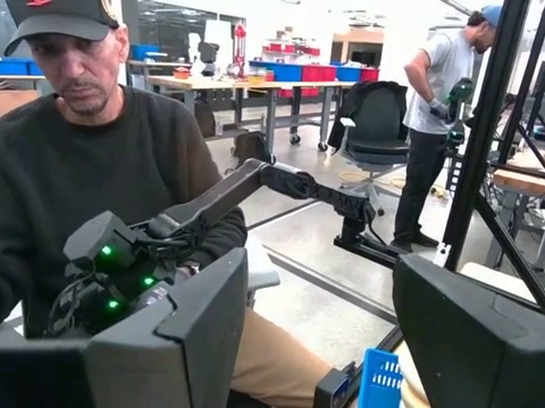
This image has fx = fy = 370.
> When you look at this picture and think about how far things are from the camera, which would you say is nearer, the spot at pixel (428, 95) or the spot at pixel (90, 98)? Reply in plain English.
Of the spot at pixel (428, 95) and the spot at pixel (90, 98), the one in front from the camera's view is the spot at pixel (90, 98).
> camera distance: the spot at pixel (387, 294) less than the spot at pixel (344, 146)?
yes
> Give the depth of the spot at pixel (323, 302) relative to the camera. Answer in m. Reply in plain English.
The range from the camera to the spot at pixel (323, 302) is 2.11m.
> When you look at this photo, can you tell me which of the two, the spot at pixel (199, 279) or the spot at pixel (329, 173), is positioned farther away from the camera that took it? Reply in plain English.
Of the pair the spot at pixel (199, 279) and the spot at pixel (329, 173), the one farther out is the spot at pixel (329, 173).
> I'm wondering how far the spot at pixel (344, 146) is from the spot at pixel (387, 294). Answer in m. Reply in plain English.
Taking depth into account, the spot at pixel (387, 294) and the spot at pixel (344, 146) are 1.63m apart.
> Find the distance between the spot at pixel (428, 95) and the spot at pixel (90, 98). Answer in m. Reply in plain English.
The Euclidean distance from the spot at pixel (428, 95) to the spot at pixel (90, 98) measures 1.96m.
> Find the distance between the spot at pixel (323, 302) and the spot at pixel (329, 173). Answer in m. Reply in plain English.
Straight-line distance, the spot at pixel (323, 302) to the spot at pixel (329, 173): 2.27m.
